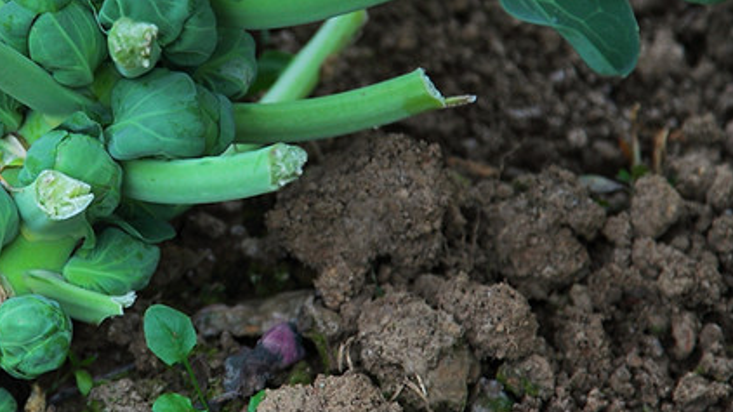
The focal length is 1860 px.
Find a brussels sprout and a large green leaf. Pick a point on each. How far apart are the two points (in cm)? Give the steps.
Brussels sprout: pixel (167, 119), depth ≈ 49.0 cm
Large green leaf: pixel (570, 2), depth ≈ 48.7 cm
Difference in the image plane ≈ 11.0 cm
Depth difference = 49.0 - 48.7 = 0.3 cm
Distance = sqrt(difference in the image plane^2 + depth difference^2) = sqrt(11.0^2 + 0.3^2) = 11.0 cm
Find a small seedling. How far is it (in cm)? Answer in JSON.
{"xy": [184, 407], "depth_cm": 50.9}
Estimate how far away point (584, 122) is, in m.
0.611
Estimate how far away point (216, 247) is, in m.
0.567
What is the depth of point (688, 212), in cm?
56.5
